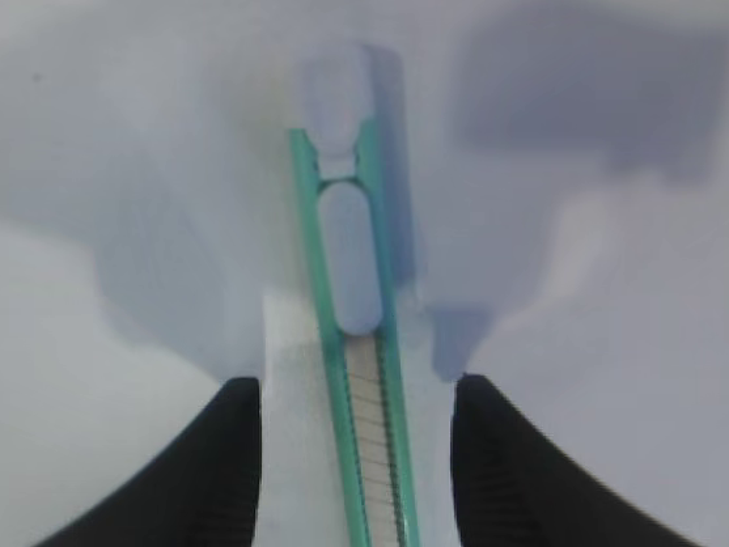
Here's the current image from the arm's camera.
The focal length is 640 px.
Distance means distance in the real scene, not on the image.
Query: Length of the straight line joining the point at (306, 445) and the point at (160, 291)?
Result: ~4.5 centimeters
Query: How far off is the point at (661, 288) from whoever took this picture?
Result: ~13.5 centimeters
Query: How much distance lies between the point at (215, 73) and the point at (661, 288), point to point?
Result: ~9.8 centimeters
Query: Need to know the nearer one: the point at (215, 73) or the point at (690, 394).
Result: the point at (215, 73)
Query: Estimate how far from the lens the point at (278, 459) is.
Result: ~13.8 centimeters
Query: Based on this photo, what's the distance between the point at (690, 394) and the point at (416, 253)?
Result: ~7.1 centimeters
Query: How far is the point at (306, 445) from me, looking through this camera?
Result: ~13.7 centimeters
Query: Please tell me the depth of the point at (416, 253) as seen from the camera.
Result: ~12.6 centimeters
